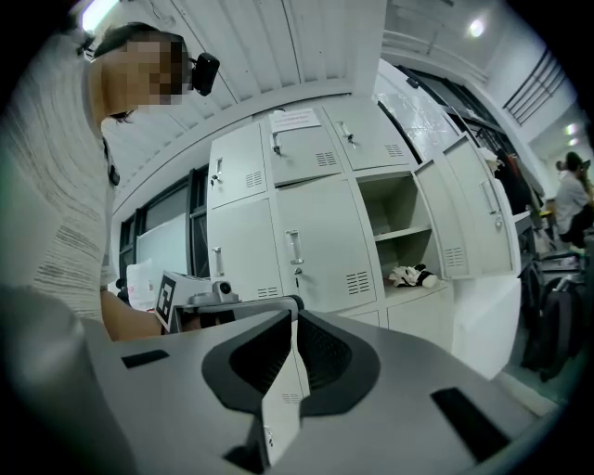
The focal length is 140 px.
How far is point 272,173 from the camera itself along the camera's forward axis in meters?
0.49

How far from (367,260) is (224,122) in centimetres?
199.0

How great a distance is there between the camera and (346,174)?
463mm

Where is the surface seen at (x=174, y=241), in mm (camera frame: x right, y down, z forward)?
(-1677, 54, 1562)

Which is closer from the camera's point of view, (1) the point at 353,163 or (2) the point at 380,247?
(1) the point at 353,163

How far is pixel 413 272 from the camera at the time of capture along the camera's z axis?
0.40 m

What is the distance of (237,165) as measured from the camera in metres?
0.56

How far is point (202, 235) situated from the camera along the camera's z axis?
148.0 centimetres

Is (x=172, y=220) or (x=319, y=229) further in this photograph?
(x=172, y=220)

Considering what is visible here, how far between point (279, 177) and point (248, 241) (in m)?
0.26

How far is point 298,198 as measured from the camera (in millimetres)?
474

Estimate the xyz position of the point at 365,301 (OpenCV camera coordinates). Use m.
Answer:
(0.213, 0.200, 0.389)

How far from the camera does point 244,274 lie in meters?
0.46

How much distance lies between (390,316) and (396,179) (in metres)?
0.53

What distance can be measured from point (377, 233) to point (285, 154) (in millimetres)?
688

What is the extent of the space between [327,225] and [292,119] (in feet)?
1.74

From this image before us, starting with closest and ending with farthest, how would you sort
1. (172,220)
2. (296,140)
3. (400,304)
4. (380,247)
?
(400,304), (296,140), (380,247), (172,220)

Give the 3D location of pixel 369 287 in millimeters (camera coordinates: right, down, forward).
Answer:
(228, 154, 395)

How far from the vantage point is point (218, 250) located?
1.627 ft

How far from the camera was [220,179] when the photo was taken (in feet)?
1.85

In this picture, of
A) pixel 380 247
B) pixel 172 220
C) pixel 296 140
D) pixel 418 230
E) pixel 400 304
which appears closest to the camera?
pixel 400 304

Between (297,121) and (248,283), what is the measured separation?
0.70 m

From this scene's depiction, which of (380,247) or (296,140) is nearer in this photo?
(296,140)
